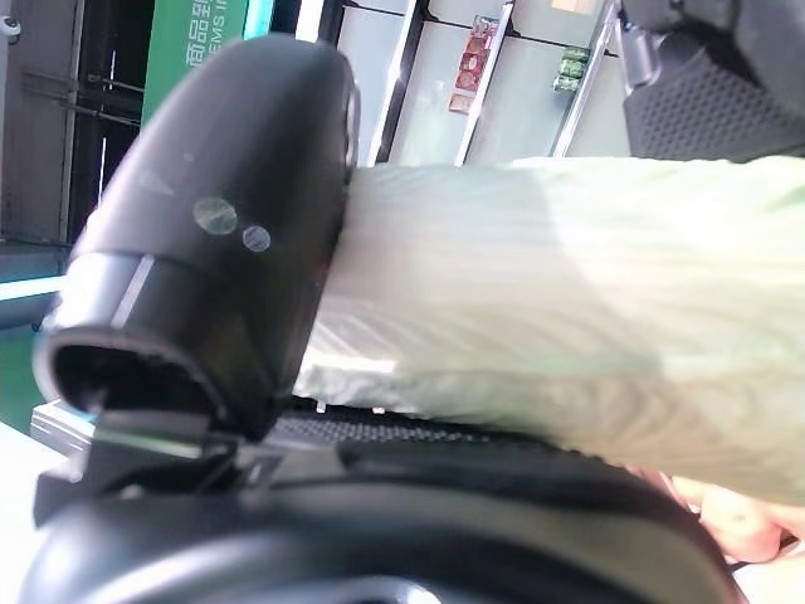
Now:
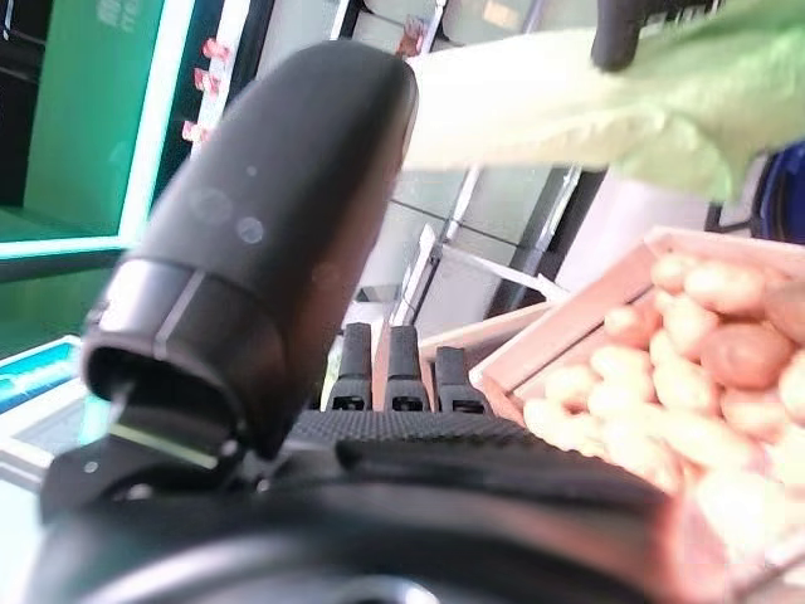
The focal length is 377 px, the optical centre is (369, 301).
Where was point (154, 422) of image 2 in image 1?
on the gripper
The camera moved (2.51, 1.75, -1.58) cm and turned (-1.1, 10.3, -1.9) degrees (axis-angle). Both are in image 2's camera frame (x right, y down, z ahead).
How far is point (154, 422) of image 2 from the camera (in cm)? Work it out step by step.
In image 1: it moves with the camera, so can't triangulate
Estimated depth: about 5.4 cm
